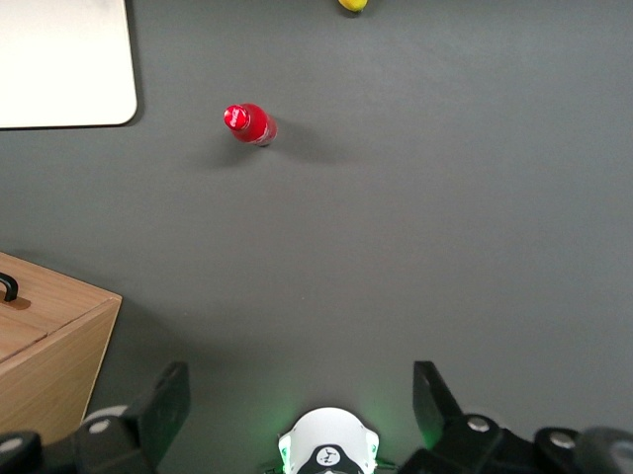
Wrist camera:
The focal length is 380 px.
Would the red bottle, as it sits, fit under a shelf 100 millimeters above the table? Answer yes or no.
no
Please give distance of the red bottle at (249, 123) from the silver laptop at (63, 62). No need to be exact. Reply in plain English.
The distance is about 366 millimeters.
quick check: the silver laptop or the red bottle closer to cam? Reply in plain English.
The closer one is the red bottle.
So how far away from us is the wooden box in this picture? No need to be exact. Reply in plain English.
Roughly 514 millimeters from the viewpoint.
